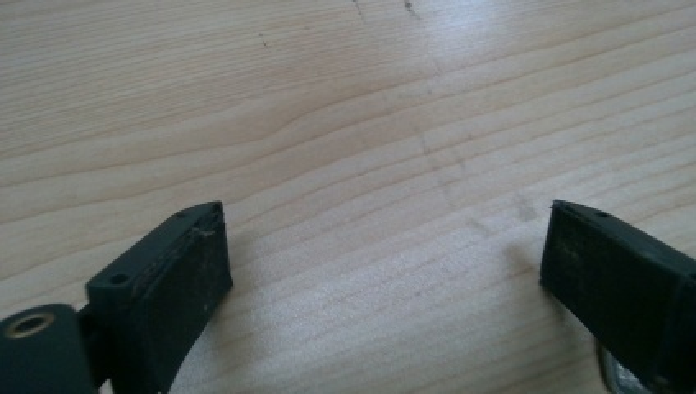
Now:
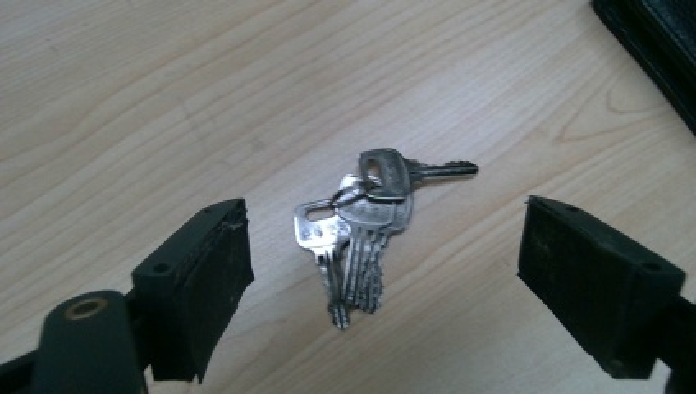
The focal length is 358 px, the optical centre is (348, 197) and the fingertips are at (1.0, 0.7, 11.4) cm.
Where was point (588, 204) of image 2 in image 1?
out of view
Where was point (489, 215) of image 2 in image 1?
out of view
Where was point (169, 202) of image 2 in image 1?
[392, 264]
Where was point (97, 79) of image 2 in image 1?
[311, 85]
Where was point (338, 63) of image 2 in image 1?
[634, 129]
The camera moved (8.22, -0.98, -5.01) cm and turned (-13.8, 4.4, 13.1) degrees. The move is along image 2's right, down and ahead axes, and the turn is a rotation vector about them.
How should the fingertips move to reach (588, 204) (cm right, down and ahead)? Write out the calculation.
In image 1: out of view, so can't triangulate
Depth: about 15.0 cm
Right of the camera = (x - centre x) * depth / focal length = (588 - 348) * 15.0 / 358 = 10.1 cm
Down from the camera = (y - centre y) * depth / focal length = (204 - 197) * 15.0 / 358 = 0.3 cm
From the fingertips = (right, down, depth) - fingertips = (10.1, 0.3, 15.0) - (1.0, 0.7, 11.4) = (9.1, -0.4, 3.6) cm
Between the fingers? no
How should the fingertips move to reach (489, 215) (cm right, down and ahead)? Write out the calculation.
In image 1: out of view, so can't triangulate
Depth: about 14.9 cm
Right of the camera = (x - centre x) * depth / focal length = (489 - 348) * 14.9 / 358 = 5.9 cm
Down from the camera = (y - centre y) * depth / focal length = (215 - 197) * 14.9 / 358 = 0.7 cm
From the fingertips = (right, down, depth) - fingertips = (5.9, 0.7, 14.9) - (1.0, 0.7, 11.4) = (4.9, 0.0, 3.5) cm
Between the fingers? no
